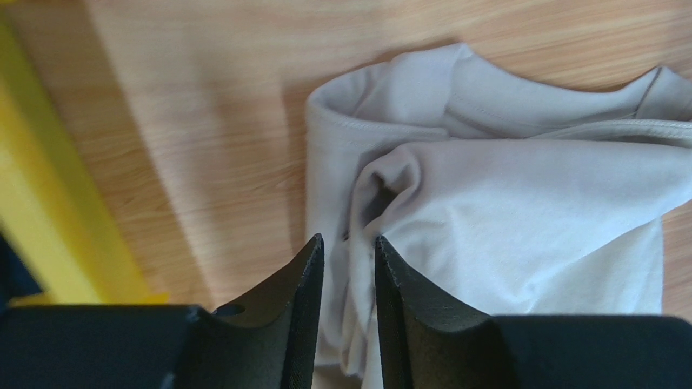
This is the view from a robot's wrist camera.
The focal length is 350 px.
What is the distance between the camera and the spot at pixel (488,263), in mm? A rough figure will do. Answer in JSON.
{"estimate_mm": 176}
how far away is the spot at pixel (273,235) from the camera in this shot
(in mm) A rough figure will do. Answer in JSON.
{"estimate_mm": 184}
How far from the camera would you say the spot at pixel (390,286) is, in mm? A rough figure will do. Answer in JSON.
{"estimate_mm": 93}
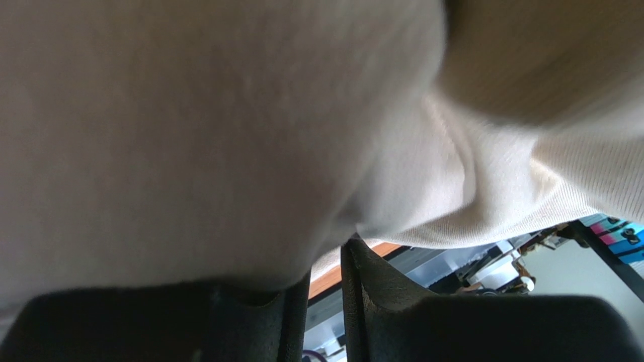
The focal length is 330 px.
What is the distance between the camera and the spot at pixel (113,326), in mm? A rough figure will do. Answer in JSON.
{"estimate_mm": 31}
how far away is the spot at pixel (326,320) from the camera in this shot
(in mm) A rough figure will do. Answer in JSON.
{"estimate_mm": 463}
How far from the camera would you say the spot at pixel (602,284) is, in mm? A rough figure will do. Answer in JSON.
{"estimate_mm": 3492}
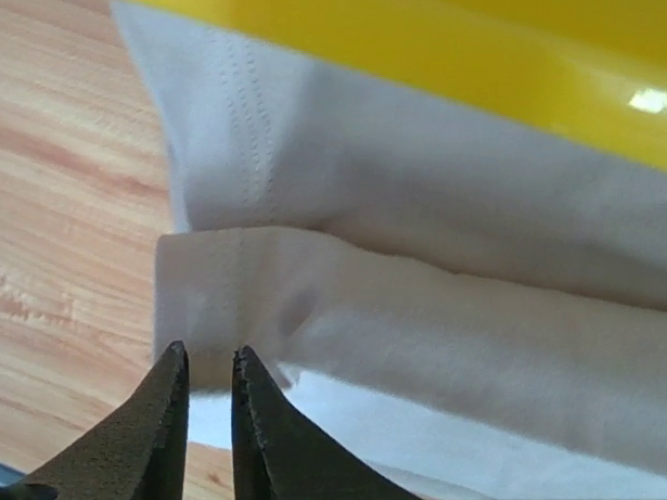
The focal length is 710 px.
What is the distance between the camera and the spot at pixel (93,50), in mm? A rough figure will do. Answer in JSON.
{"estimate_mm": 162}
how far away is the spot at pixel (93,401) from the camera in this shot
(in mm) A rough figure will do. Answer in JSON.
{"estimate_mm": 287}
How far from the camera would you say the spot at pixel (486,313) is, in mm? A rough figure will do. Answer in JSON.
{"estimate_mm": 180}
